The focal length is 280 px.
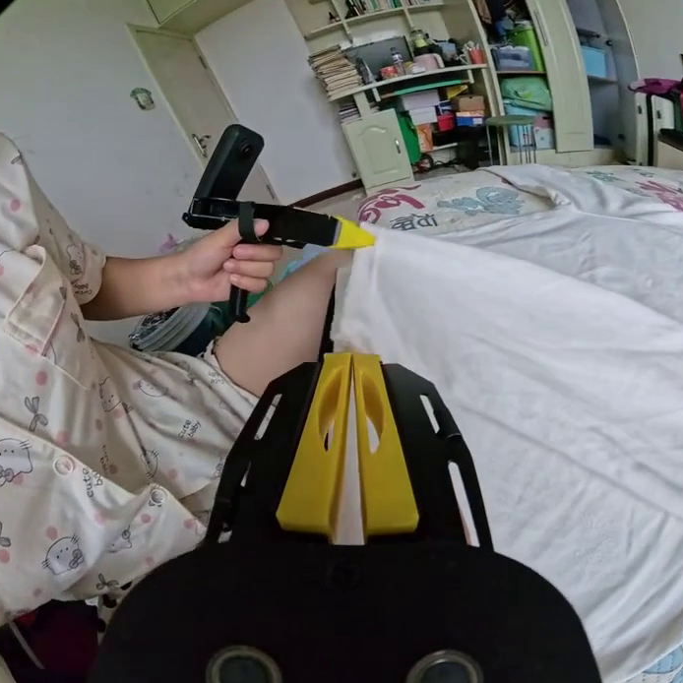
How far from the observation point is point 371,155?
78.60 inches

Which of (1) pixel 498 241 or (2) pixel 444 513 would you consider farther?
(1) pixel 498 241

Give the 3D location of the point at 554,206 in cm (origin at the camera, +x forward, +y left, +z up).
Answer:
(39.3, -39.0, 26.0)

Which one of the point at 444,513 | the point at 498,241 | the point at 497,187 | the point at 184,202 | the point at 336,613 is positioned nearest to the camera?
the point at 336,613

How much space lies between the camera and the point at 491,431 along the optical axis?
185 mm

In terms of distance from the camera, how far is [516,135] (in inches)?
66.74

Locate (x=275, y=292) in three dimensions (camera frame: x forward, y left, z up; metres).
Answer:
(0.463, 0.113, 0.083)

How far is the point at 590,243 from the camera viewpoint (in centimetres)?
28.3

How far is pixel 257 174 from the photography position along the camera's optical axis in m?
2.596

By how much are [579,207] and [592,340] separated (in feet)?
1.138

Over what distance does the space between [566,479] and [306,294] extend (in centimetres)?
40.6

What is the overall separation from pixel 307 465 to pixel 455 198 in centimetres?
66.1

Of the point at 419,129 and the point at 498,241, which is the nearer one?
the point at 498,241

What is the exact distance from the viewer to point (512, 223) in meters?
0.395

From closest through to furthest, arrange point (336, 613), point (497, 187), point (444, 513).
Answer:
point (336, 613), point (444, 513), point (497, 187)

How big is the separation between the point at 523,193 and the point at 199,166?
7.166ft

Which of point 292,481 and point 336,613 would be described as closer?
point 336,613

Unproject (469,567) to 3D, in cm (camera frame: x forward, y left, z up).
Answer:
(4.0, -2.5, -4.4)

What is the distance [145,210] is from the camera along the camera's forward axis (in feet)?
4.161

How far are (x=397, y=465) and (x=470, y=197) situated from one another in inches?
25.83

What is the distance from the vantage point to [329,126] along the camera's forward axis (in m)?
2.313

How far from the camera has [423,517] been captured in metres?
0.057

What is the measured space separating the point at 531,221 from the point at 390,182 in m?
2.114
